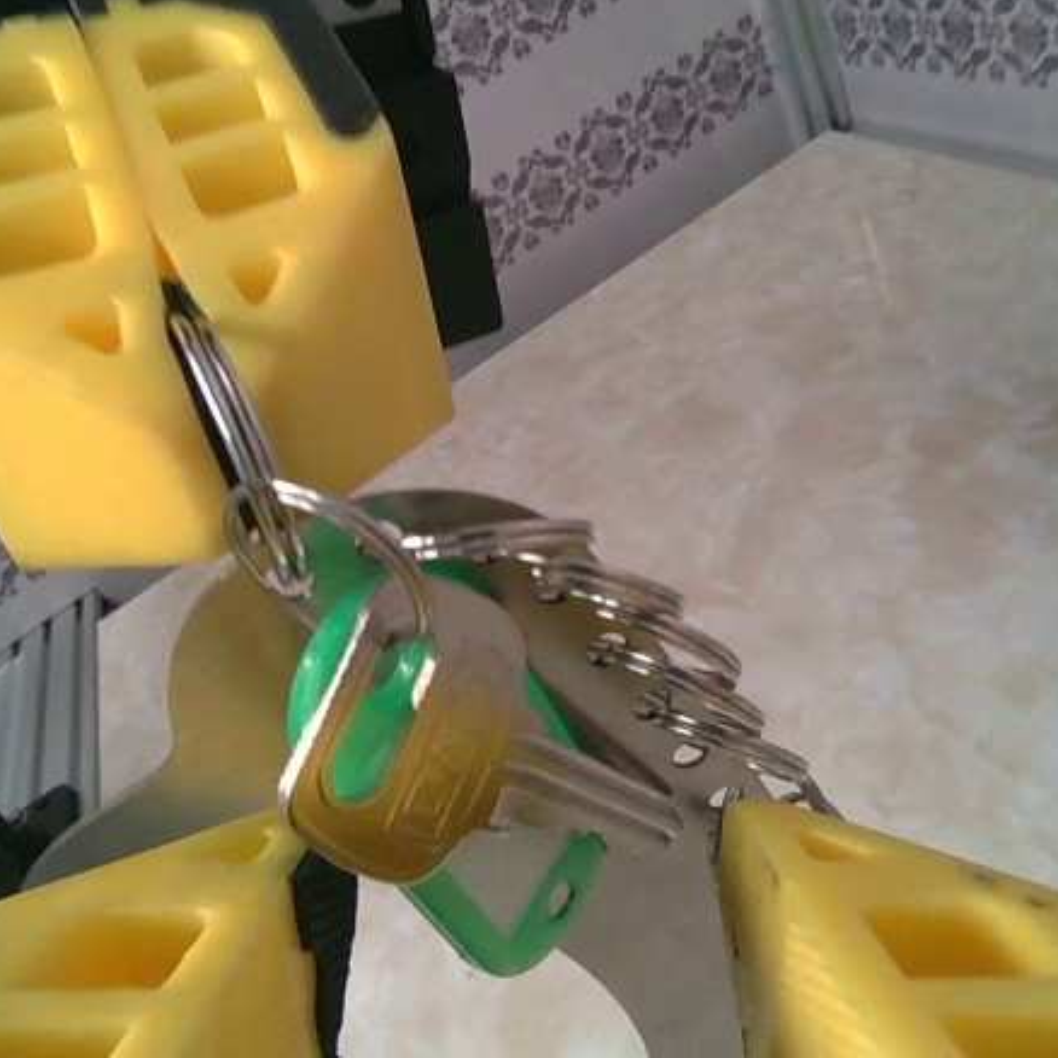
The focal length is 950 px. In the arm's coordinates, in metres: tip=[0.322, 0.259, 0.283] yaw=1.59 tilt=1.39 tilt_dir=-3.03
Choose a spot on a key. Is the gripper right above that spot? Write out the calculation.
Key: pixel (404, 750)
Where the gripper would land: (535, 847)
Gap right in the picture: about -0.002 m
Gap up in the picture: about -0.003 m
Picture right, in the arm's axes = (cos(yaw), sin(yaw)) = (cos(1.59), sin(1.59)) = (-0.019, 1.000)
Picture up, in the arm's axes = (-sin(yaw), cos(yaw)) = (-1.000, -0.019)
Move = gap right * picture right + gap up * picture up = -0.002 * (-0.019, 1.000) + (-0.003) * (-1.000, -0.019) = (0.003, -0.002) m
Goal = tip + move = (0.322, 0.259) + (0.003, -0.002) = (0.325, 0.257) m
Length of the move = sqrt(0.003^2 + (-0.002)^2) = 0.004 m
Lined up (within 0.02 m)? 0.004 < 0.02, so yes
